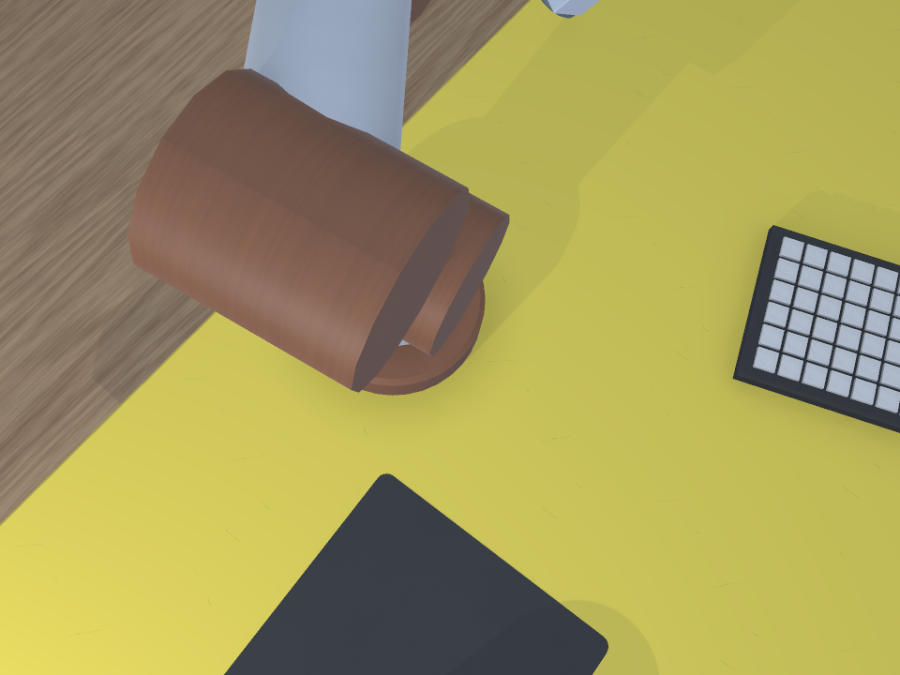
Of the spot at pixel (367, 237) and the spot at pixel (509, 234), which is a longer way from the camera?
a) the spot at pixel (367, 237)
b) the spot at pixel (509, 234)
b)
Of the spot at pixel (853, 315) and the spot at pixel (51, 114), which is a longer way from the camera?
a) the spot at pixel (853, 315)
b) the spot at pixel (51, 114)
b)
Measure how far the spot at pixel (51, 114) and the spot at pixel (775, 270) are from each other.
a) 251.9 centimetres
b) 129.5 centimetres
b)
Need depth of the spot at pixel (322, 458) from the camera.
a) 73.1 centimetres
b) 116.1 centimetres
a)
Is the spot at pixel (775, 270) less than 58 centimetres out from the lens?
a) Yes
b) No
b)
So how far away from us is the spot at pixel (465, 322) in this picture?
a) 127.2 centimetres
b) 73.2 centimetres
c) 42.1 centimetres
b)
How far from the spot at pixel (509, 234) is the spot at pixel (853, 315)?
a) 27.0 centimetres
b) 283.8 centimetres
c) 129.6 centimetres
d) 59.2 centimetres
a)
